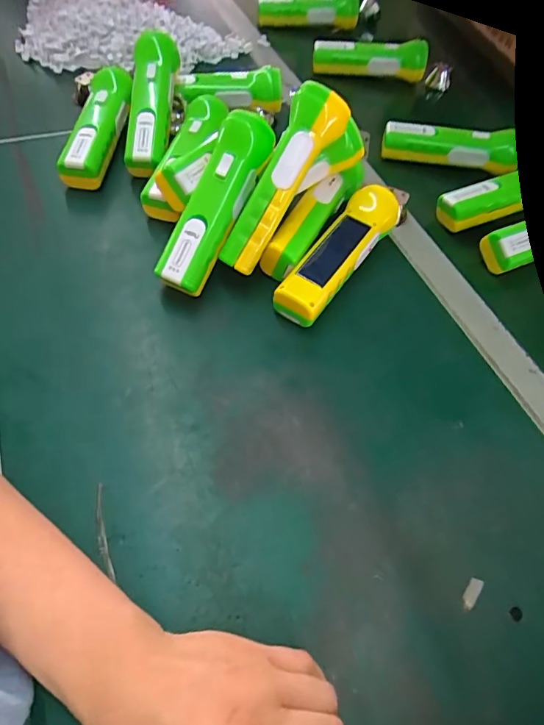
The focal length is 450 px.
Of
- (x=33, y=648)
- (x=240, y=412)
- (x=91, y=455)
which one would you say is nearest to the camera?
(x=33, y=648)

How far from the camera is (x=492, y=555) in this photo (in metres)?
0.313

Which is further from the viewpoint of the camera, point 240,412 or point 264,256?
point 264,256

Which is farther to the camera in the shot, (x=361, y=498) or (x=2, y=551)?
(x=361, y=498)

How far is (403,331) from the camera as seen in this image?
41.2 centimetres

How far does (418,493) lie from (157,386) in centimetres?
21.6

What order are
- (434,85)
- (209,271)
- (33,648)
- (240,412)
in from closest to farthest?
1. (33,648)
2. (240,412)
3. (209,271)
4. (434,85)

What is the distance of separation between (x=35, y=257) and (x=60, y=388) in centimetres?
15.0

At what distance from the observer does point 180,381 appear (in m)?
0.370

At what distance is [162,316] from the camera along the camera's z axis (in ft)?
1.331

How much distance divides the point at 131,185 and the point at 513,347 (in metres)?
0.422

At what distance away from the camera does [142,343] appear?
1.258ft

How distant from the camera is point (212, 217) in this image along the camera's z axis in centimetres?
39.5

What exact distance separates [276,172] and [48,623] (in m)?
0.350

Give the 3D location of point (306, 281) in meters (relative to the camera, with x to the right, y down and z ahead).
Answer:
(0.029, -0.069, 0.386)

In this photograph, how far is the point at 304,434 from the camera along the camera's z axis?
357 millimetres

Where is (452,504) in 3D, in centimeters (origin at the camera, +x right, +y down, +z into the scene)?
(13.1, 10.3, 32.9)

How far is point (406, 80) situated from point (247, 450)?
639 millimetres

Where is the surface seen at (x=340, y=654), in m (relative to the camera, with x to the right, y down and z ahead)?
(0.041, 0.177, 0.275)

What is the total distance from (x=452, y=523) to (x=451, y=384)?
117mm

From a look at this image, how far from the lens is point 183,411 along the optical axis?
35.2cm

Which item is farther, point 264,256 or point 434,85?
point 434,85

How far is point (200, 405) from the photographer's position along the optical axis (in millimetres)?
355
